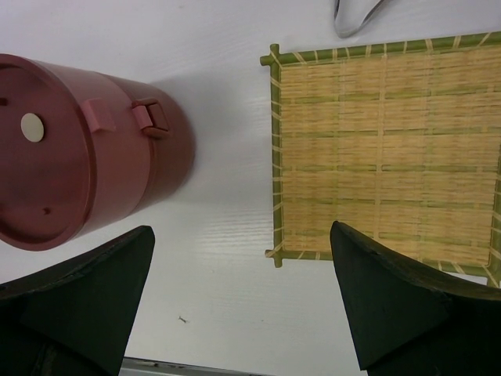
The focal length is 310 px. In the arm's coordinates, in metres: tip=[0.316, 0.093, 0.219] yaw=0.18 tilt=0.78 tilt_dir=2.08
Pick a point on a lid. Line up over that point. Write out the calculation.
Lid: pixel (48, 164)
Where the gripper would land: (302, 183)
Error right in the image ~ -0.166 m
Error up in the image ~ 0.028 m
Image right, in the arm's axes = (cos(yaw), sin(yaw)) = (cos(0.18), sin(0.18)) = (0.984, 0.179)
Image up, in the arm's axes = (-sin(yaw), cos(yaw)) = (-0.179, 0.984)
Move = error right * image right + error up * image up = -0.166 * (0.984, 0.179) + 0.028 * (-0.179, 0.984) = (-0.168, -0.002) m
New position = tip + move = (0.316, 0.093) + (-0.168, -0.002) = (0.148, 0.091) m
Length of the move = sqrt((-0.168)**2 + (-0.002)**2) = 0.168 m
Lined up before the move (within 0.02 m)? 0.168 >= 0.02, so no
